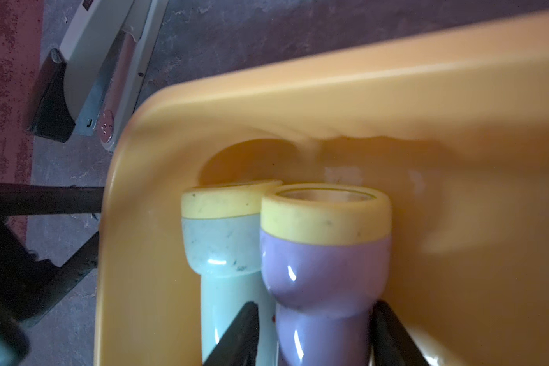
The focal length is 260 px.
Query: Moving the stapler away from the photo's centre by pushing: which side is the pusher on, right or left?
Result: right
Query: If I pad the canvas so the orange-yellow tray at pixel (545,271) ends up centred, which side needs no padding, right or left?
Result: left
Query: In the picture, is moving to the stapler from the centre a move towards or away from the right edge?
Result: away from
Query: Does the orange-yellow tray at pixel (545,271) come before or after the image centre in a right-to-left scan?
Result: before
